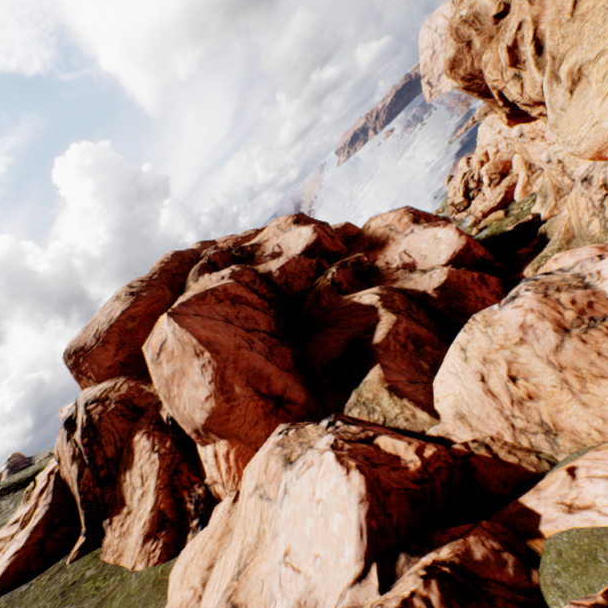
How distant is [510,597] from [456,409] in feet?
25.0

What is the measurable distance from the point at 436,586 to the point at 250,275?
29915mm

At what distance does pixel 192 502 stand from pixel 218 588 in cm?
1205

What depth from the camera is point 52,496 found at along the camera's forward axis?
99.1 feet

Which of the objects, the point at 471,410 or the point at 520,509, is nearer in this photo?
the point at 520,509

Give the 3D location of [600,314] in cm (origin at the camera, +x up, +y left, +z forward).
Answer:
(-36, -1078, 1183)

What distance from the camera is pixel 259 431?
20.4 metres

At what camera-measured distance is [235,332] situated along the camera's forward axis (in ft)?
82.5

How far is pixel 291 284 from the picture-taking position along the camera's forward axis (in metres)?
33.6

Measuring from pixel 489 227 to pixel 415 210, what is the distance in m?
17.2

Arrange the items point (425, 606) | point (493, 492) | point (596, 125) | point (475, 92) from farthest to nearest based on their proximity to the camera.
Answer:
point (475, 92) → point (596, 125) → point (493, 492) → point (425, 606)

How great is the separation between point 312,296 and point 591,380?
74.1ft

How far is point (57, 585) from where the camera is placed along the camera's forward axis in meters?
23.9

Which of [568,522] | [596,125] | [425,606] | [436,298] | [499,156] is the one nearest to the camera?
[425,606]

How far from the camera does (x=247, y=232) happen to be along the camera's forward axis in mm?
61778

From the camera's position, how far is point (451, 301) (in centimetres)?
2688

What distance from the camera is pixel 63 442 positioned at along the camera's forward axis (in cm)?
2878

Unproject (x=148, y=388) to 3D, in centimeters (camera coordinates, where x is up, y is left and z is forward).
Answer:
(-763, 1411, 2889)

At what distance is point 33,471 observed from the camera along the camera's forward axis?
2305 inches

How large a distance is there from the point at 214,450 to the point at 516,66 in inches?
1341

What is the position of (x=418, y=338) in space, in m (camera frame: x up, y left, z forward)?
(-2.39, -7.99, 22.64)

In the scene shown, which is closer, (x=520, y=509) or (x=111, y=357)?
(x=520, y=509)

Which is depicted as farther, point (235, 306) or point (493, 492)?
point (235, 306)
